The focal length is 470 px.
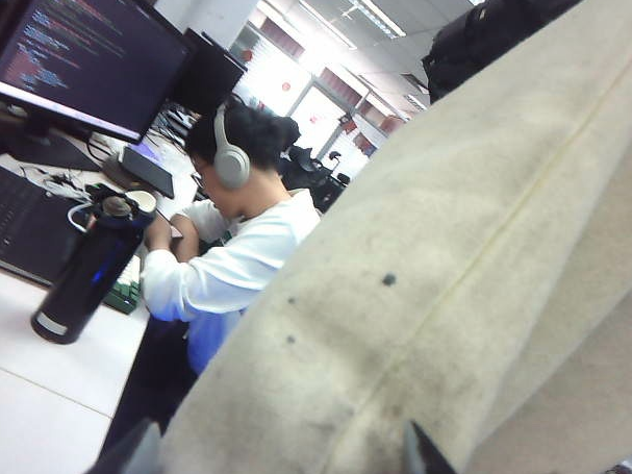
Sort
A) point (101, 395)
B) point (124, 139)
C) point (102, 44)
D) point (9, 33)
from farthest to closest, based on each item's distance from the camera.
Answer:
point (124, 139) > point (102, 44) > point (9, 33) > point (101, 395)

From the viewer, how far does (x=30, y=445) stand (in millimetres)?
544

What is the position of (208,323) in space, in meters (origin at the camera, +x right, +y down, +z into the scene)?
(-0.251, 0.203, 1.112)

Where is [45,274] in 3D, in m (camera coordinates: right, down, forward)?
(-0.458, 0.064, 0.812)

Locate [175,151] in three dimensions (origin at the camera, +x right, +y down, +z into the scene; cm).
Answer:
(-67.5, -41.0, 229.0)

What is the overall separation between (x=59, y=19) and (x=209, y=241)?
2.126ft

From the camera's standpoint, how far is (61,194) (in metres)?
1.117

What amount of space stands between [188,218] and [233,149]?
0.347 m

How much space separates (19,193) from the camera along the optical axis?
0.987 meters

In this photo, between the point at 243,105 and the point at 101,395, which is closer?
the point at 101,395

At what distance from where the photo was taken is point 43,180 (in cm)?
112.6

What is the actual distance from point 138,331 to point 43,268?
0.634 ft

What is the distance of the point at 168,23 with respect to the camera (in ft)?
4.586

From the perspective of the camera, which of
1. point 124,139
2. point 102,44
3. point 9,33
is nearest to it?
point 9,33

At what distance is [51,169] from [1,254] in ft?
1.665

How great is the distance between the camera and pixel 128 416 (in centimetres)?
94.2

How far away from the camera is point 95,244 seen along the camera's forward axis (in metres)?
0.668

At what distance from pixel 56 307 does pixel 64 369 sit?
3.47 inches

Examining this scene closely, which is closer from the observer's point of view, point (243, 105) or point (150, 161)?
point (243, 105)

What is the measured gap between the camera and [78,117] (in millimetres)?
1290

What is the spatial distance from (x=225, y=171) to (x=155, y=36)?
0.550 metres

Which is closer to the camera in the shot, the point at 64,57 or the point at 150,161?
the point at 64,57

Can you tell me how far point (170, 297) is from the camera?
929 millimetres
